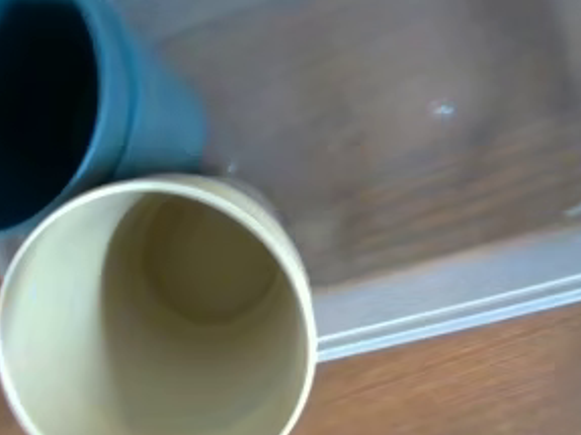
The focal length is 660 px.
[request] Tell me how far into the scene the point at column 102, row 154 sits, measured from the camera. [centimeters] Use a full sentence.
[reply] Measured from the camera, the point at column 102, row 154 is 18.9 cm away.
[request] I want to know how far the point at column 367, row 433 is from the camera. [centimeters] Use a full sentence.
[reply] The depth of the point at column 367, row 433 is 38.1 cm.
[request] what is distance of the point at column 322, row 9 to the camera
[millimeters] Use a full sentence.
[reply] The depth of the point at column 322, row 9 is 370 mm.
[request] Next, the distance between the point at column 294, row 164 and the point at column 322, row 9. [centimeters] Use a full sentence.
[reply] Between the point at column 294, row 164 and the point at column 322, row 9, the distance is 8.6 cm.
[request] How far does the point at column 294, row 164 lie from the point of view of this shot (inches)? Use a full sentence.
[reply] From the lens, the point at column 294, row 164 is about 14.8 in away.
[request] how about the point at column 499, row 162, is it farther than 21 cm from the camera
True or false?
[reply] true
